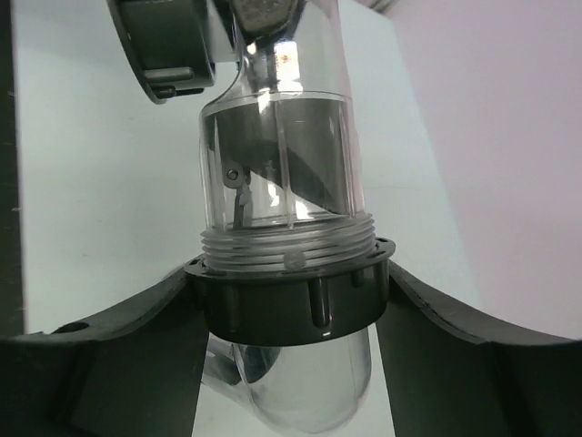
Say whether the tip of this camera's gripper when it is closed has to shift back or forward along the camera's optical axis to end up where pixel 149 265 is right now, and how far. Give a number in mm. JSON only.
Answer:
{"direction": "forward", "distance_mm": 190}

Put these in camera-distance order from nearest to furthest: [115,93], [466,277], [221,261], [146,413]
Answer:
1. [146,413]
2. [221,261]
3. [115,93]
4. [466,277]

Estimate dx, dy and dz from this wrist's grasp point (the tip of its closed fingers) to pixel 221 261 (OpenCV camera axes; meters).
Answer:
(-0.020, -0.005, -0.048)

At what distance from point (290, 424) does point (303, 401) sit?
0.012m

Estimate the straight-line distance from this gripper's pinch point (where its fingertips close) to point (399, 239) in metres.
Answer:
0.471

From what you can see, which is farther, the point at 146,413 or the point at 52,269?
the point at 52,269

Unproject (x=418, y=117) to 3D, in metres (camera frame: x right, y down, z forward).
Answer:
(0.265, -0.221, 0.759)

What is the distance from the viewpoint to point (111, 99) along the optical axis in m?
0.368

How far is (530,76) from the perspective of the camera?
613 millimetres

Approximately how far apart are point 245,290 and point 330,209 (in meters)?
0.032

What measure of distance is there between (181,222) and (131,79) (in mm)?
169

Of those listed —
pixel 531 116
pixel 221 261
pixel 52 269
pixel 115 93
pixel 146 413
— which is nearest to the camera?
pixel 146 413

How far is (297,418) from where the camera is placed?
0.111m

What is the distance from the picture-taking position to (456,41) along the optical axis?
0.710 metres

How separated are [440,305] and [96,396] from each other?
3.07 inches

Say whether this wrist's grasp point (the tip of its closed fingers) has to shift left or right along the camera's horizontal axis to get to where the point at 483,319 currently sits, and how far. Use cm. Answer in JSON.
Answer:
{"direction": "right", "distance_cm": 4.5}

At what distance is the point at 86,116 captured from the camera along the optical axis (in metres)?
0.348

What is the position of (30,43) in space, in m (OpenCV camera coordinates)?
(-0.254, -0.171, 0.339)

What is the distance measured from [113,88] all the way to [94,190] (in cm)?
11.9

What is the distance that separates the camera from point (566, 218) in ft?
1.899

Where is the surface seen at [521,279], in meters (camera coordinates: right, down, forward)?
(0.406, 0.104, 0.631)

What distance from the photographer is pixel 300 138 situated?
98 millimetres

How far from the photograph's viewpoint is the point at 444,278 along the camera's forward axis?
0.630 m

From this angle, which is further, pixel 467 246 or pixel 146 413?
pixel 467 246

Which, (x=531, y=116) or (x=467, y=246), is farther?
(x=467, y=246)

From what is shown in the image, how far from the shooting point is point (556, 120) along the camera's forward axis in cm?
58.6

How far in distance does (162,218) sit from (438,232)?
0.507 meters
